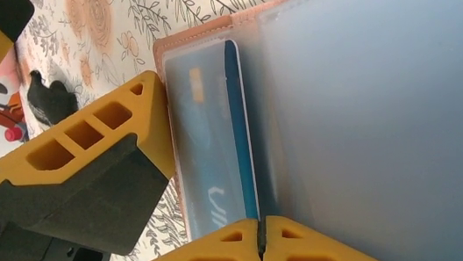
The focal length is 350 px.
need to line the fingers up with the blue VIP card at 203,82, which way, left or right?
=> Left for the blue VIP card at 203,82.
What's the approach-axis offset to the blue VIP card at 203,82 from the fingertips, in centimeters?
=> 3.4 centimeters or so.
